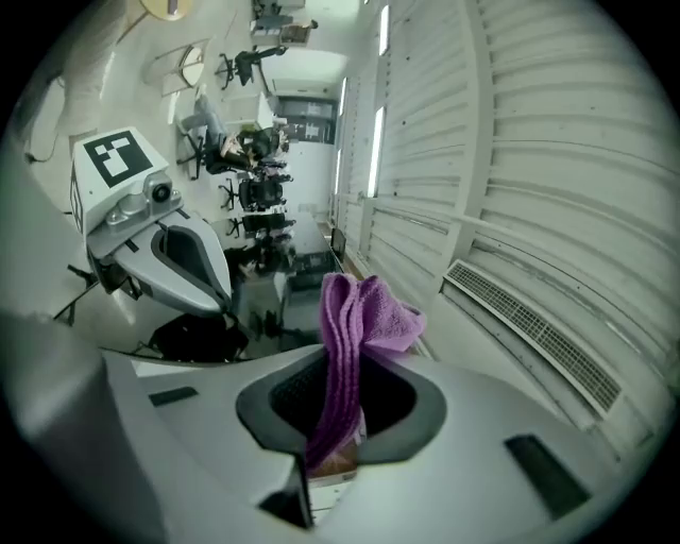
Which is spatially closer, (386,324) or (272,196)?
(386,324)

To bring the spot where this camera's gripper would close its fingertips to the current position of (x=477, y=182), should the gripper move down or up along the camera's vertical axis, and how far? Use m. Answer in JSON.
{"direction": "up", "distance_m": 0.634}

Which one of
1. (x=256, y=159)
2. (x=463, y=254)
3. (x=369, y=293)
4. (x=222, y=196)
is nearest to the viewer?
(x=369, y=293)

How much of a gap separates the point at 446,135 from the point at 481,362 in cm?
184.1

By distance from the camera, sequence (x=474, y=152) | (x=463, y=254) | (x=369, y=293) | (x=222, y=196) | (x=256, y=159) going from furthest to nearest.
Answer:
(x=222, y=196), (x=256, y=159), (x=463, y=254), (x=474, y=152), (x=369, y=293)

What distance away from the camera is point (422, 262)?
5.357 feet

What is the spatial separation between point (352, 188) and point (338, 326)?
4.29m

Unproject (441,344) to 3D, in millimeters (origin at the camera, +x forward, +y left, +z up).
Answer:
(985, -682, -529)

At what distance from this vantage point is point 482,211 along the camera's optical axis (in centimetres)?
91.5

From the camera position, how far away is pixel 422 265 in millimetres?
1635

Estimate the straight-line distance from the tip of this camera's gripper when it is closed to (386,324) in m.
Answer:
0.04

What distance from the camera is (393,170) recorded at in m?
2.01

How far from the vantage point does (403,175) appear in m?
1.83

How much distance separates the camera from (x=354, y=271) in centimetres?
255.7

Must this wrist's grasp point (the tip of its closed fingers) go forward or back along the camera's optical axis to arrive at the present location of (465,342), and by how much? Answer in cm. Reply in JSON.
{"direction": "forward", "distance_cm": 69.6}

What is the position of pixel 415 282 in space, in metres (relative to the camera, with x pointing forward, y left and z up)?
(1.751, -0.807, -0.133)

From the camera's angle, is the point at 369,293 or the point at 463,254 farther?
the point at 463,254

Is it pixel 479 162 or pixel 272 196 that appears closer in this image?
pixel 479 162

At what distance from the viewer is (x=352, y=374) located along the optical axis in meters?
0.09

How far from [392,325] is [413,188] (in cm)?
200.1

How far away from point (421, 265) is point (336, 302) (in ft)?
5.77

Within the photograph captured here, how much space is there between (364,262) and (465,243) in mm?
1682

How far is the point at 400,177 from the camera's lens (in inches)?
74.68

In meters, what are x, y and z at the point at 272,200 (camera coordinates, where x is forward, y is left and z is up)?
(3.232, 1.617, 1.560)

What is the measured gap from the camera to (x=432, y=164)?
1333mm

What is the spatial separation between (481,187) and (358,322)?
4.327 ft

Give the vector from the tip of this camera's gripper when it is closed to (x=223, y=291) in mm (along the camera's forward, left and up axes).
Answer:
(8, 94, 35)
